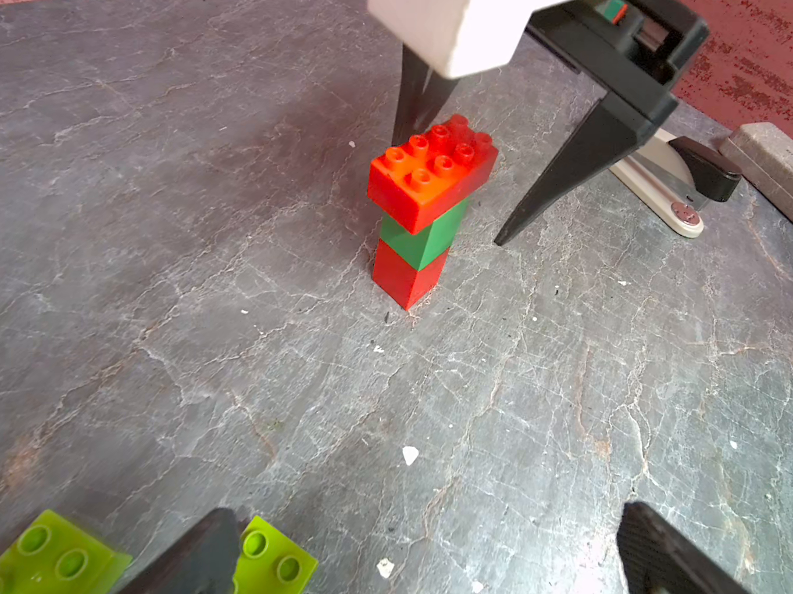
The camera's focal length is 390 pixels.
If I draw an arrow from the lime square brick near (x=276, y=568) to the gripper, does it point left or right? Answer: Right.
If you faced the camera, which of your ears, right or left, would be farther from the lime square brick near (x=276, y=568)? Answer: Left.
